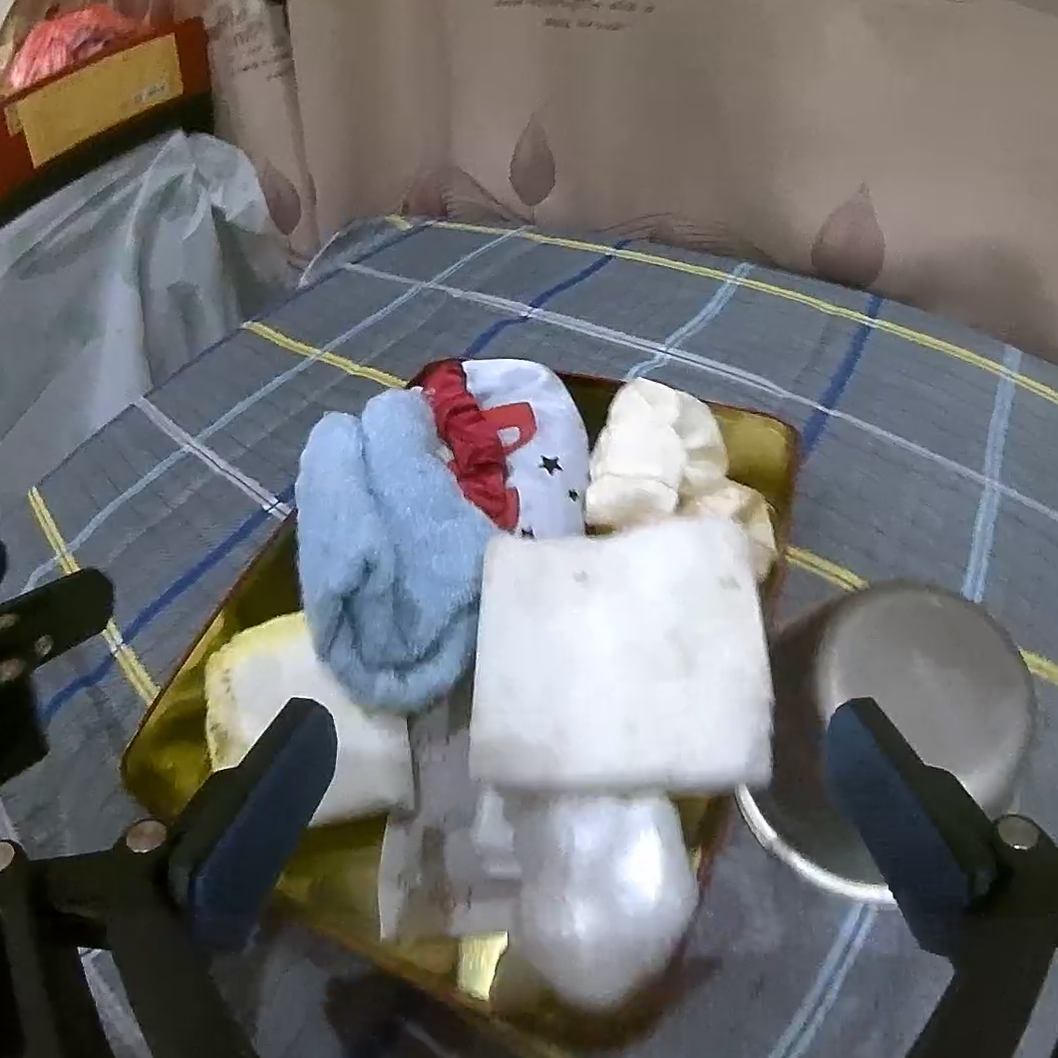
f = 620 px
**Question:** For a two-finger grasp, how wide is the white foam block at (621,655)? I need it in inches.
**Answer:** ~2.7in

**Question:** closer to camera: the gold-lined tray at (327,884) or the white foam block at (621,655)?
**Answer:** the white foam block

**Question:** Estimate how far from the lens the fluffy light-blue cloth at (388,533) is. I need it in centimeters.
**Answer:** ~15.6cm

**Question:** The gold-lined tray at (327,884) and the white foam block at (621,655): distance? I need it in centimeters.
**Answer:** ~13.1cm

